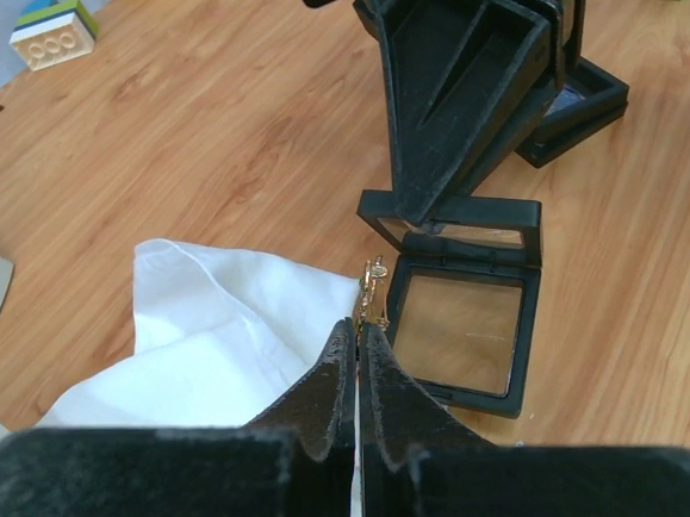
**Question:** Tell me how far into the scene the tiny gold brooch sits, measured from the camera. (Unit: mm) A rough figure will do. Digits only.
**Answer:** 159

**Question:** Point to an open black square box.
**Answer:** (461, 331)

